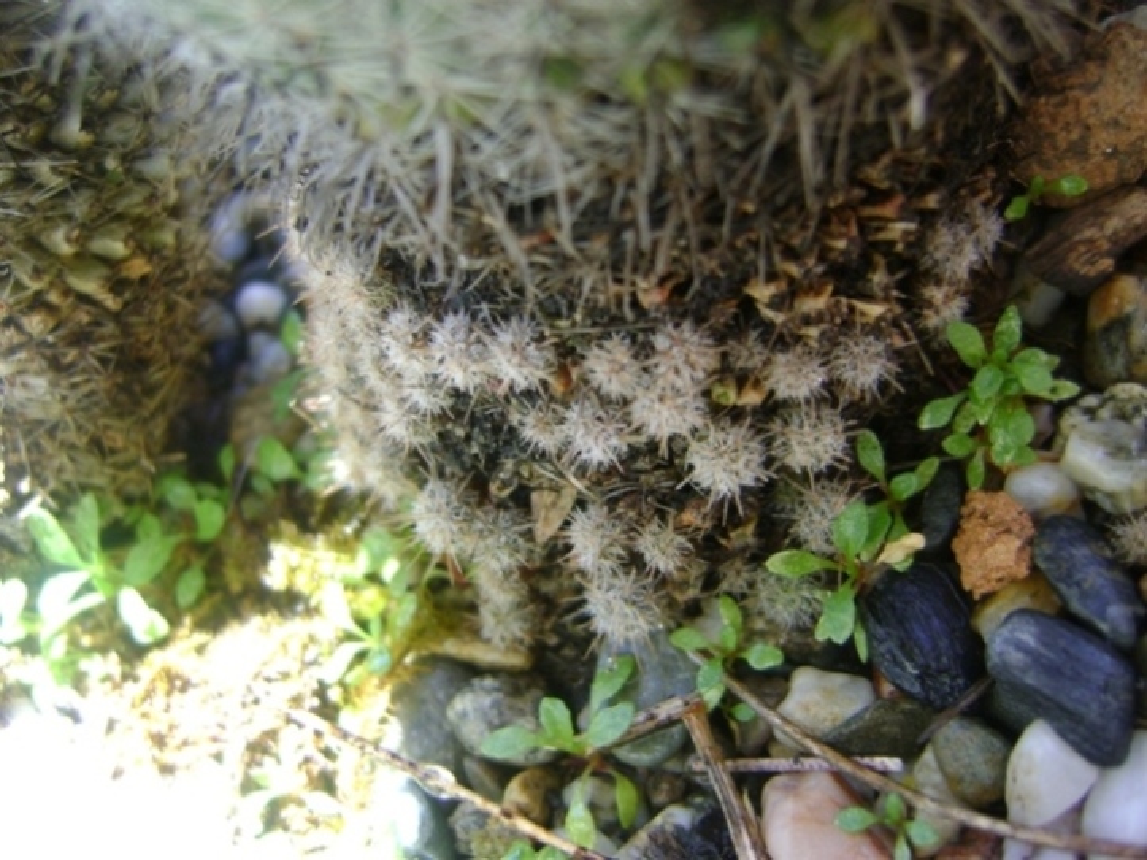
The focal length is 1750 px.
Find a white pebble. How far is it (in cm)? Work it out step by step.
Location: (1044, 776)
Opposite edges: (1028, 824), (1057, 735)
Size in the image = sqrt((1057 - 1028)^2 + (824 - 735)^2) = 94 px
Actual size ≈ 1.2 cm
Depth = focal length * actual size / size in the image = 1750 * 1.2 / 94 = 22.3 cm
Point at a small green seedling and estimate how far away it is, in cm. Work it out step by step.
Location: (862, 543)
Opposite edges: (816, 635), (930, 457)
Size in the image = sqrt((930 - 816)^2 + (635 - 457)^2) = 211 px
Actual size ≈ 3.0 cm
Depth = focal length * actual size / size in the image = 1750 * 3.0 / 211 = 24.9 cm
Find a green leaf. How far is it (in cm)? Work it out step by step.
Location: (797, 562)
Opposite edges: (765, 562), (838, 565)
Size in the image = sqrt((838 - 765)^2 + (565 - 562)^2) = 73 px
Actual size ≈ 1.1 cm
Depth = focal length * actual size / size in the image = 1750 * 1.1 / 73 = 26.4 cm
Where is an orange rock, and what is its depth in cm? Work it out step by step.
Location: (992, 541)
Opposite edges: (985, 594), (997, 494)
Size in the image = sqrt((997 - 985)^2 + (594 - 494)^2) = 101 px
Actual size ≈ 1.4 cm
Depth = focal length * actual size / size in the image = 1750 * 1.4 / 101 = 24.3 cm
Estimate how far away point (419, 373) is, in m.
0.249
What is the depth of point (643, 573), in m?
0.260
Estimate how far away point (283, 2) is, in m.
0.210
